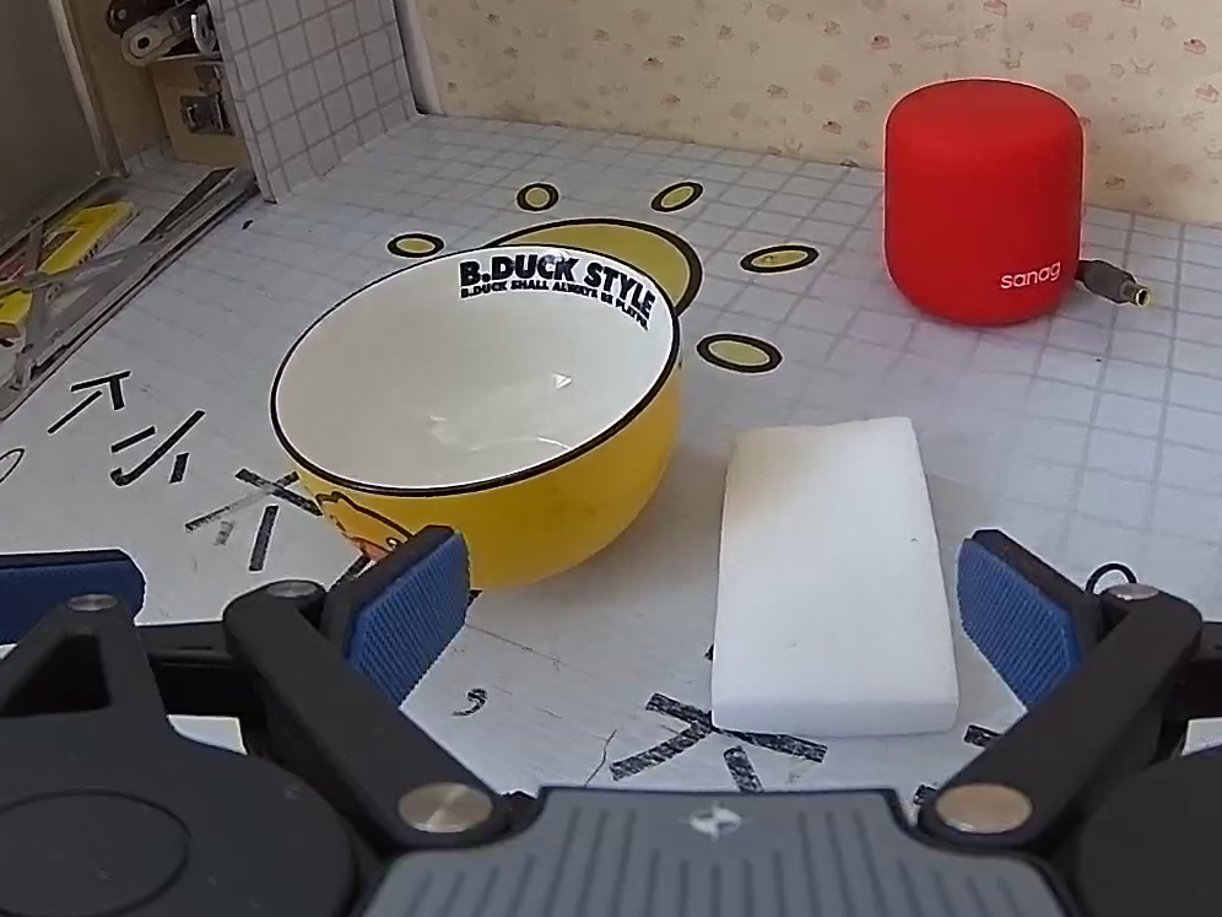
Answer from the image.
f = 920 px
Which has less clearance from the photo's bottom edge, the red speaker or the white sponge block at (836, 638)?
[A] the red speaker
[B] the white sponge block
[B] the white sponge block

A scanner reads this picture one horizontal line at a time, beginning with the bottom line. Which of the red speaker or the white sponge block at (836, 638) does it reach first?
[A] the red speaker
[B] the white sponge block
[B] the white sponge block

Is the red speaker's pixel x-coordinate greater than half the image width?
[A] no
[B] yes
[B] yes

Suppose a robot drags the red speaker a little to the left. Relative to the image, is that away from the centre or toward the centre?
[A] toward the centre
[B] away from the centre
[A] toward the centre

